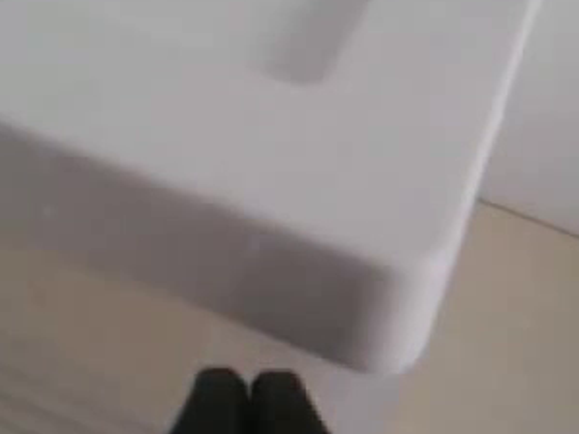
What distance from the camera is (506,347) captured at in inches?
14.60

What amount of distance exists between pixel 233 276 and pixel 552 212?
31.0 centimetres

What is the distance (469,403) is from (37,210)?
0.898 feet

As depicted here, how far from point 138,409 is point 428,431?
0.103 meters

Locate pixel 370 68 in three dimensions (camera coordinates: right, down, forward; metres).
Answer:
(0.009, -0.017, 0.106)

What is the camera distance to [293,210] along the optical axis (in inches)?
3.69

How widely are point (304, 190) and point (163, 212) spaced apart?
15mm

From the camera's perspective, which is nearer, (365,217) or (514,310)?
(365,217)

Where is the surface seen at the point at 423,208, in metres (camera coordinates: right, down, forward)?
(0.013, -0.001, 0.095)

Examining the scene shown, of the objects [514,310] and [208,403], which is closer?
[208,403]

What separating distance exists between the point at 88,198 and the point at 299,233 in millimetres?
24

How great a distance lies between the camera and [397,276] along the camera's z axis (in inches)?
3.62

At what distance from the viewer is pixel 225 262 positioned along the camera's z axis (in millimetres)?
100

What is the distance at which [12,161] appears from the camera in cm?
10.1

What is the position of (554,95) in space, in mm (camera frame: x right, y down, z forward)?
(93, -43, 337)

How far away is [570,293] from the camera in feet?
1.287

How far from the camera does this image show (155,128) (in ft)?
0.321

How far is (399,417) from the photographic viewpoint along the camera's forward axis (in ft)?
1.134

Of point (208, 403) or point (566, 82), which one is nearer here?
point (208, 403)

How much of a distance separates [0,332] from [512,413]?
185 millimetres

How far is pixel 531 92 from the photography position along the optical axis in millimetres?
340
